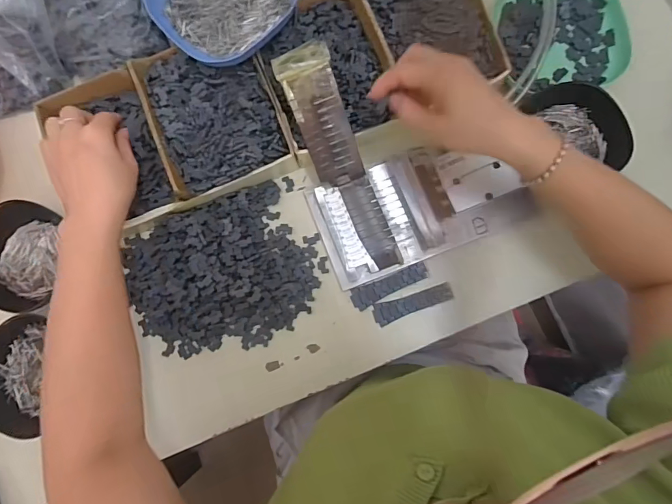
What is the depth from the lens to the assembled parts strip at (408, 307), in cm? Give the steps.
Edges: (373, 317), (450, 287)
Physical span across the view ≈ 8.9 cm
Span in the image = √((450 − 373)² + (317 − 287)²) = 83 px
Focal length ≈ 430 px
Depth = focal length × physical span ÷ span in the image = 430 × 8.9 ÷ 83 = 46.1 cm
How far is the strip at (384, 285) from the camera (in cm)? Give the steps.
Edges: (352, 302), (425, 265)
Physical span across the view ≈ 8.8 cm
Span in the image = √((425 − 352)² + (302 − 265)²) = 82 px
Depth = focal length × physical span ÷ span in the image = 430 × 8.8 ÷ 82 = 46.1 cm
